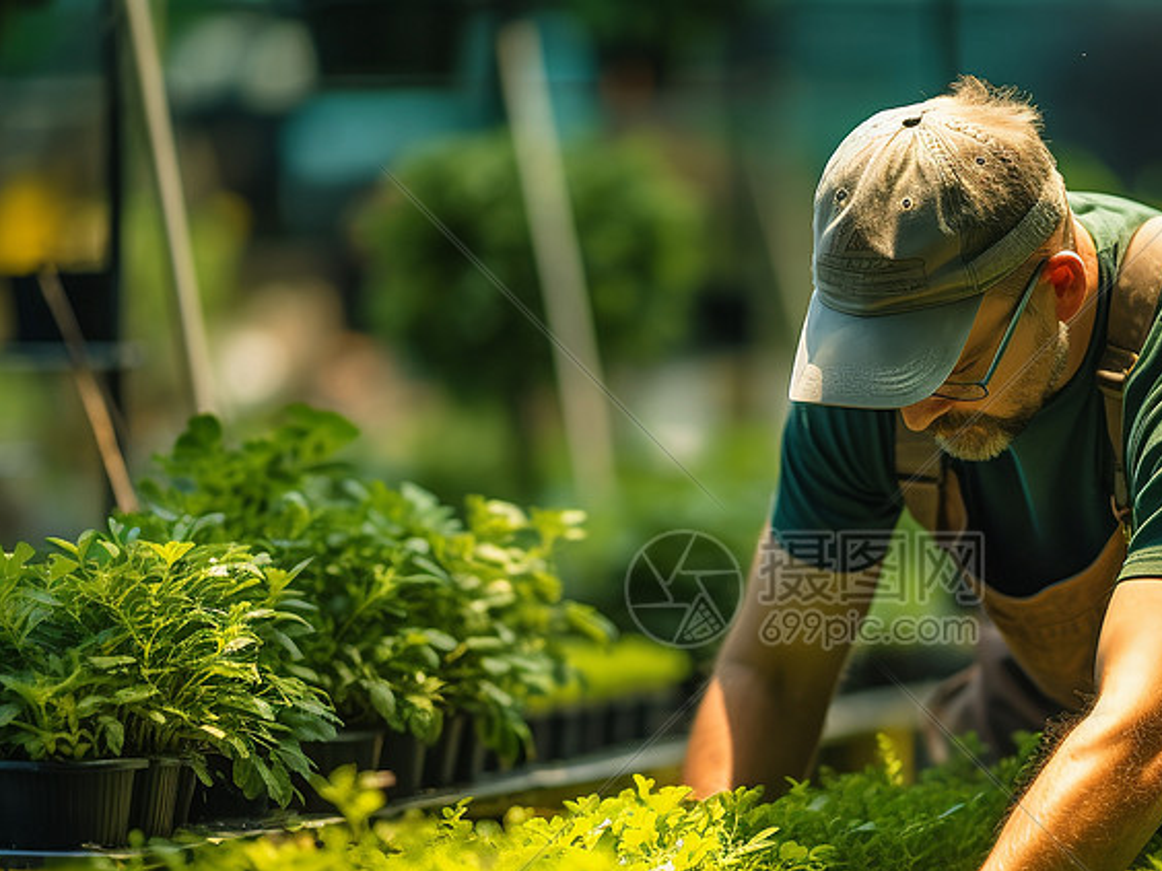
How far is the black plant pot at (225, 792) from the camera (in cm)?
235.2
